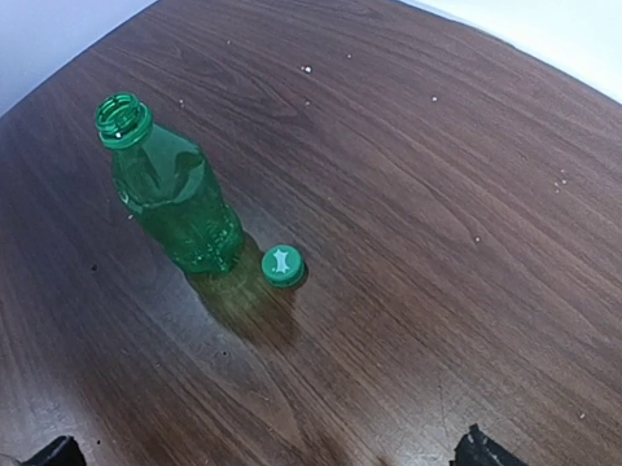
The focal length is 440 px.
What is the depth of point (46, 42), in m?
0.604
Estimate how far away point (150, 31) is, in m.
0.581
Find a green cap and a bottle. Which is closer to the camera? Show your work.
Green cap: at (284, 267), depth: about 31.3 cm
Bottle: at (166, 183), depth: about 25.0 cm
Depths: 25.0 < 31.3
Closer to the camera: bottle
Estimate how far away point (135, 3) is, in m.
0.663
